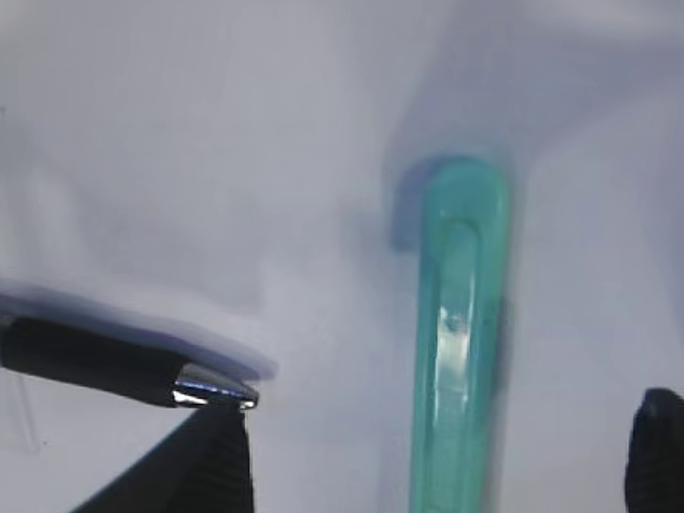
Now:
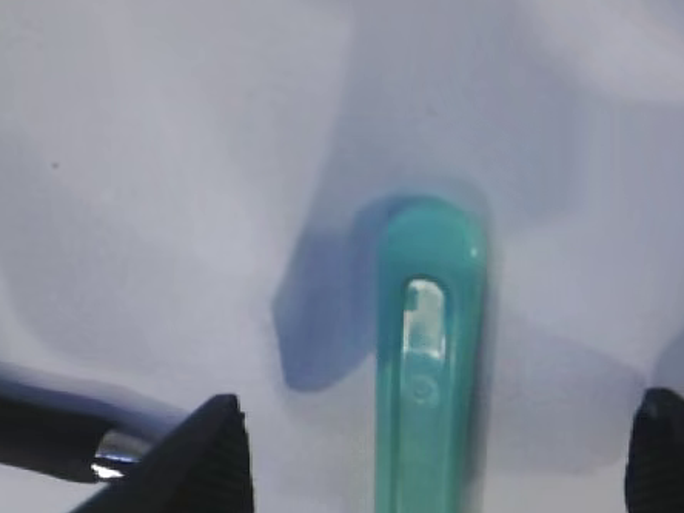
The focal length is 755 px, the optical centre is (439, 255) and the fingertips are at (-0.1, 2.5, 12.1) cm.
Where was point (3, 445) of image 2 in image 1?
[95, 373]
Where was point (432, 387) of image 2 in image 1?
[464, 323]
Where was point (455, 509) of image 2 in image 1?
[482, 431]
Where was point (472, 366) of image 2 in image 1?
[499, 299]
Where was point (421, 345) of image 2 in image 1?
[456, 286]
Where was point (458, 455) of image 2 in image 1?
[485, 379]
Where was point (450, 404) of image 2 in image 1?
[479, 334]
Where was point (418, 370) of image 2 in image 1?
[452, 307]
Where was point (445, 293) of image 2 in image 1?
[477, 237]
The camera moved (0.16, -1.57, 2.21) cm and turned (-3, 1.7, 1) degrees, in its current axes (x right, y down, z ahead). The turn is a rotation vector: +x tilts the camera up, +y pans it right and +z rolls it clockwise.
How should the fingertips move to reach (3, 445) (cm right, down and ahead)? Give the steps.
Match in image 1: (95, 373)
Lens distortion: small
Corrected for the turn = (95, 373) rotated by (3, -1.7, -1) degrees = (72, 340)
Disparity in y = 340 - 445 = -105 px
Pixels from centre = 340 - 255 = 85 px
Depth = (focal length × move down - pixels from centre × move ahead) / disparity = (755 × (-1.57) - 85 × 2.21) / (-105) = (-1185.35 - 187.85) / (-105) = -1373.2 / (-105) = 13.1 cm
Right of the camera = (x - centre x) × depth / focal length = (3 - 439) × 13.1 / 755 = -7.6 cm
Down from the camera = (y - centre y) × depth / focal length = (445 - 255) × 13.1 / 755 = 3.3 cm
Offset = (right, down, depth) - fingertips = (-7.6, 3.3, 13.1) - (-0.1, 2.5, 12.1) = (-7.5, 0.8, 1.0) cm
If I closed now, would that point be between the fingertips? no
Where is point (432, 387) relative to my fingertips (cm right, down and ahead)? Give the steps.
Match in image 1: (464, 323)
Lens distortion: small
Corrected for the turn = (464, 323) rotated by (3, -1.7, -1) degrees = (442, 283)
Disparity in y = 283 - 387 = -104 px
Pixels from centre = 283 - 255 = 28 px
Depth = (focal length × move down - pixels from centre × move ahead) / disparity = (755 × (-1.57) - 28 × 2.21) / (-104) = (-1185.35 - 61.88) / (-104) = -1247.23 / (-104) = 12.0 cm
Right of the camera = (x - centre x) × depth / focal length = (432 - 439) × 12.0 / 755 = -0.1 cm
Down from the camera = (y - centre y) × depth / focal length = (387 - 255) × 12.0 / 755 = 2.1 cm
Offset = (right, down, depth) - fingertips = (-0.1, 2.1, 12.0) - (-0.1, 2.5, 12.1) = (0.0, -0.4, -0.1) cm
If I closed now, would that point be between the fingertips? yes
